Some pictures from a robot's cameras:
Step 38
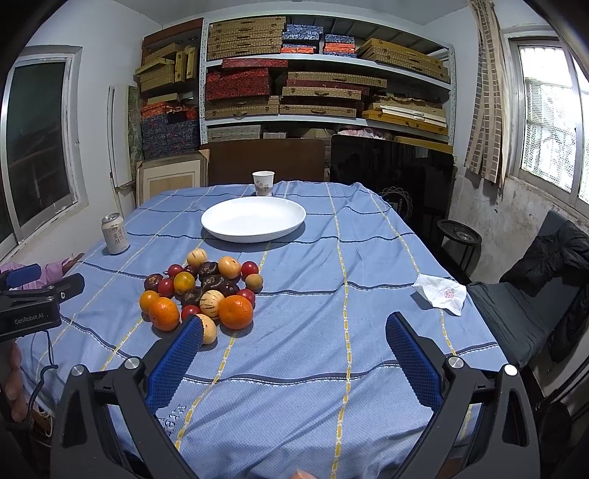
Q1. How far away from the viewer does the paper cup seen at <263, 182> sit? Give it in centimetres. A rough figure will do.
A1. 71 centimetres.

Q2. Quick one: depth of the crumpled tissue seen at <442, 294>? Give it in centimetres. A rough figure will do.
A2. 30 centimetres.

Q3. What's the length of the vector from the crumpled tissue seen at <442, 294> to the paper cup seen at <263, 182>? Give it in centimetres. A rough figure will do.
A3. 61 centimetres.

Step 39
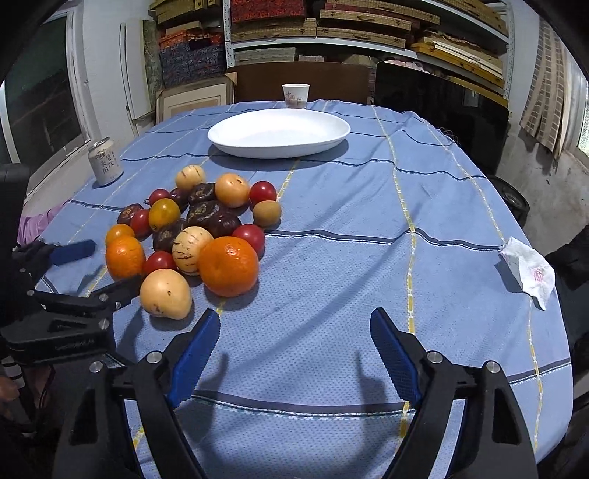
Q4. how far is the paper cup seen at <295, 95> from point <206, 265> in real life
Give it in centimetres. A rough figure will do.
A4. 53 centimetres.

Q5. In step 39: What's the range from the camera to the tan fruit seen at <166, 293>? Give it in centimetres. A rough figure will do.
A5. 14 centimetres.

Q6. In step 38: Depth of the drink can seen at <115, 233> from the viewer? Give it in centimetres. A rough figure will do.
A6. 41 centimetres.

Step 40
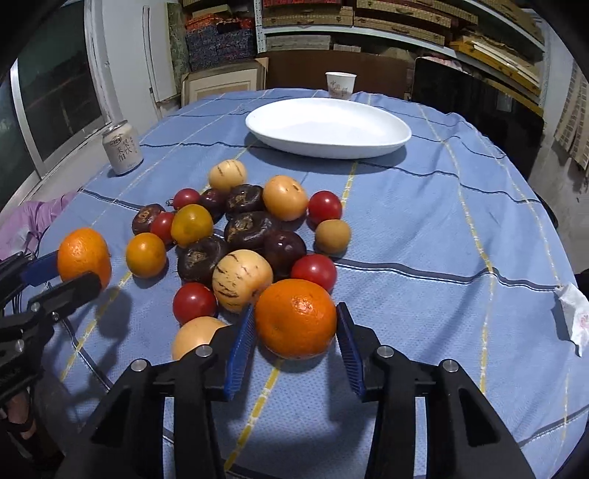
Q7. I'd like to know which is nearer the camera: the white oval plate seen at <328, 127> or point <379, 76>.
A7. The white oval plate seen at <328, 127>.

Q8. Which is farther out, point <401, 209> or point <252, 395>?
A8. Point <401, 209>.

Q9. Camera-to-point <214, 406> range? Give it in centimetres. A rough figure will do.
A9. 11 centimetres.

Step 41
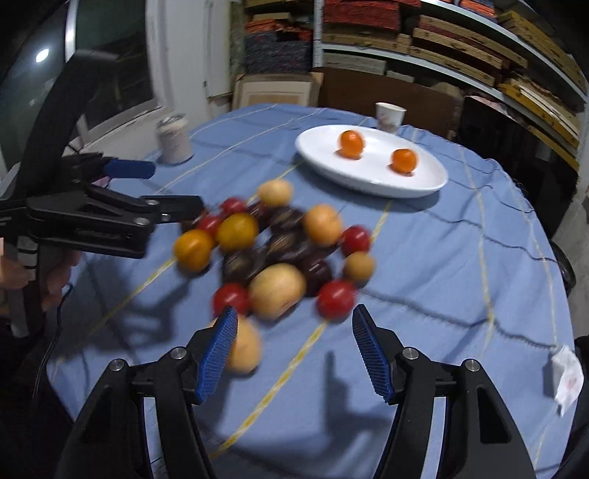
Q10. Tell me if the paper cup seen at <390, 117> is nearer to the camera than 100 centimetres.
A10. Yes.

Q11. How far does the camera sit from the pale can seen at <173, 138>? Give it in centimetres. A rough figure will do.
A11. 33 centimetres.

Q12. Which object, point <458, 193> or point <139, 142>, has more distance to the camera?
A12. Point <139, 142>.

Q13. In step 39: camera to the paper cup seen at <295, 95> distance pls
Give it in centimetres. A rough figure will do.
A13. 49 centimetres.

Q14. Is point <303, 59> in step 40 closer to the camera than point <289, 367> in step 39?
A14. No.

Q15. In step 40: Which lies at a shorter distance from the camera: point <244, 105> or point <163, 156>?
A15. Point <163, 156>.

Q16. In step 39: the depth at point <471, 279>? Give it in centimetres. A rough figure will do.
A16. 17 centimetres.

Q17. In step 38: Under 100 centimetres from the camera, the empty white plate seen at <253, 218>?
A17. Yes.

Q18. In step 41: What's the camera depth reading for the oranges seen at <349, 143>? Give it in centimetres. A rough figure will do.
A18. 34 centimetres.

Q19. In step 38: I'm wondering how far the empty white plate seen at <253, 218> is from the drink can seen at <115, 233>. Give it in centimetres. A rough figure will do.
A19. 36 centimetres.

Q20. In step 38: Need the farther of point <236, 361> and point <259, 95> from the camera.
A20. Point <259, 95>.

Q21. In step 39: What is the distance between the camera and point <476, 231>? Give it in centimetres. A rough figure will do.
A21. 22 centimetres.

